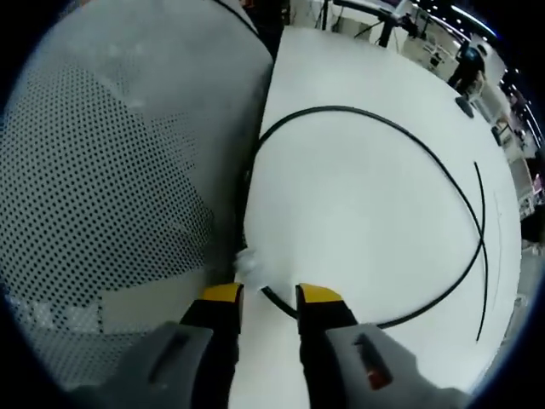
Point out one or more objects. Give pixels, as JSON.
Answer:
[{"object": "small white cable gland", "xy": [249, 267]}]

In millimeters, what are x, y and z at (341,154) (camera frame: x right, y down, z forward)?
(70, -53, 168)

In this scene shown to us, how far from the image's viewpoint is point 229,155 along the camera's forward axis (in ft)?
0.557

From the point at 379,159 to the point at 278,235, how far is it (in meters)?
0.137

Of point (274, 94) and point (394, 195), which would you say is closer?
point (394, 195)

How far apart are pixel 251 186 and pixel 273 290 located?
90mm

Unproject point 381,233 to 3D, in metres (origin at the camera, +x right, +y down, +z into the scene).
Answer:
(0.103, 0.025, 0.145)

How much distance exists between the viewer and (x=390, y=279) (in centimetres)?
13.3

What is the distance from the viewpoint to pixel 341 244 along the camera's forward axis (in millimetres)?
143

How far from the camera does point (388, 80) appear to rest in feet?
0.725

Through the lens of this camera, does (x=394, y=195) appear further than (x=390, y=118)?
No

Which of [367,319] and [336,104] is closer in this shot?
[367,319]

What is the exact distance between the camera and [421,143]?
0.577 feet

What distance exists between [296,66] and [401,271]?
0.309 metres

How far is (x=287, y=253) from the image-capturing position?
14.1cm

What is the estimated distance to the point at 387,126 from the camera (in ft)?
0.600

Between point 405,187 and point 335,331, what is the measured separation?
0.586ft

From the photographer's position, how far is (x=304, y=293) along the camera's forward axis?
3.49 inches
